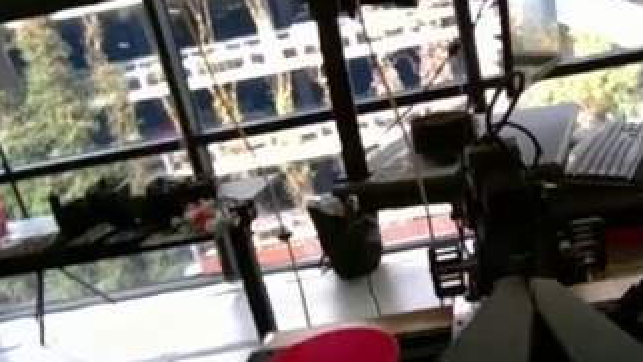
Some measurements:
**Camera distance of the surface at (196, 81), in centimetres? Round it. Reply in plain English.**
From the lens, the surface at (196, 81) is about 362 cm away.

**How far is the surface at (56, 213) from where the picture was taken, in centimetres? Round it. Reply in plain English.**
In camera coordinates, the surface at (56, 213) has a depth of 240 cm.

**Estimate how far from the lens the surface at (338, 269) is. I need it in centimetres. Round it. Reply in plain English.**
The camera sees the surface at (338, 269) at a depth of 342 cm.

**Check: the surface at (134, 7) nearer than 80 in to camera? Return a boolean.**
false

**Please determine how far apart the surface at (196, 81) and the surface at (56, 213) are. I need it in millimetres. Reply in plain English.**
A straight line from the surface at (196, 81) to the surface at (56, 213) would be 1398 mm long.

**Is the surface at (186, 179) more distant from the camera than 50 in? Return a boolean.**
true

